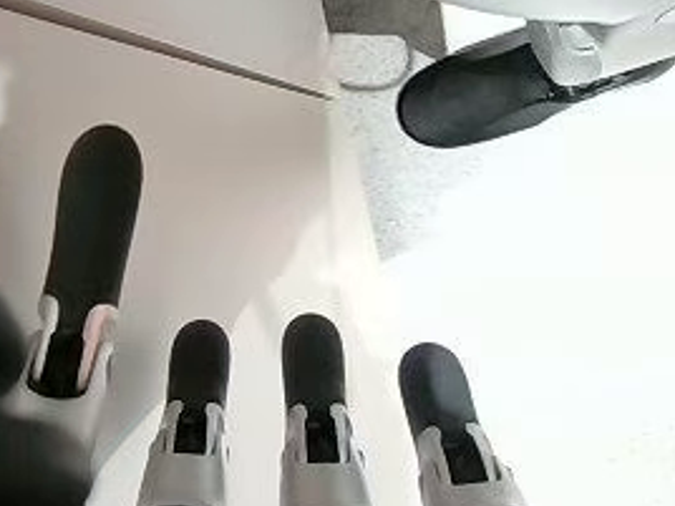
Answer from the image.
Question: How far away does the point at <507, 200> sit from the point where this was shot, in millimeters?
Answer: about 600 millimetres

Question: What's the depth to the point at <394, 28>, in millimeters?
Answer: about 556 millimetres

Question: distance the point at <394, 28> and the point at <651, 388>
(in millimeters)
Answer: about 317 millimetres

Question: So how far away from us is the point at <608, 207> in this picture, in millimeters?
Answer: about 595 millimetres

